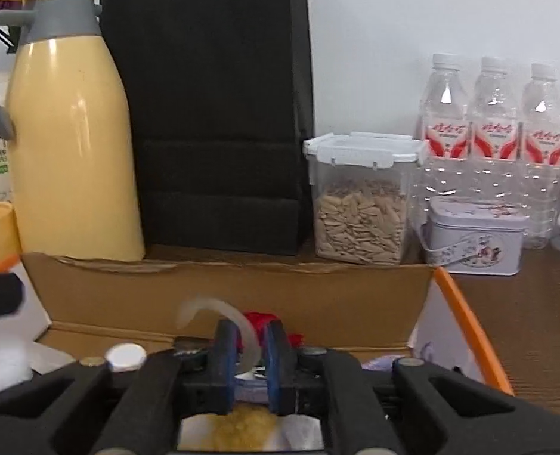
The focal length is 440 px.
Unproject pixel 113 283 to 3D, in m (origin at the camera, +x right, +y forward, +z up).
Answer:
(-0.126, 0.320, -0.043)

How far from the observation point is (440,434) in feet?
0.207

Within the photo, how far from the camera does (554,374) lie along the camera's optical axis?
0.276 m

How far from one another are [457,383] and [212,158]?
0.442 metres

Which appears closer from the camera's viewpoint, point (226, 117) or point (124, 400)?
point (124, 400)

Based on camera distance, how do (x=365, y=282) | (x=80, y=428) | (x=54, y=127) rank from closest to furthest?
(x=80, y=428), (x=365, y=282), (x=54, y=127)

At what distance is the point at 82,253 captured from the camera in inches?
16.33

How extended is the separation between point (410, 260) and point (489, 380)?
0.297 meters

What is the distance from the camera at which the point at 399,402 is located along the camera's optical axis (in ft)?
0.273

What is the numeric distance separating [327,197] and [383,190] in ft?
0.195

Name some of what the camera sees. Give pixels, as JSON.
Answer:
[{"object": "clear curved plastic strip", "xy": [244, 328]}]

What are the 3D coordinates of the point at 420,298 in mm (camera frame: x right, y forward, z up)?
(99, 301, -50)

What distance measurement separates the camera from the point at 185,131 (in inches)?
19.52

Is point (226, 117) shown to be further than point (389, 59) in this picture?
No

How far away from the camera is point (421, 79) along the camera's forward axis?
1.690 ft

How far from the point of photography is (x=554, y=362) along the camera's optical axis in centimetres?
28.9

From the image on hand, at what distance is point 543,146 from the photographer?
452mm

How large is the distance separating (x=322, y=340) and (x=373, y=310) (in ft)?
0.145
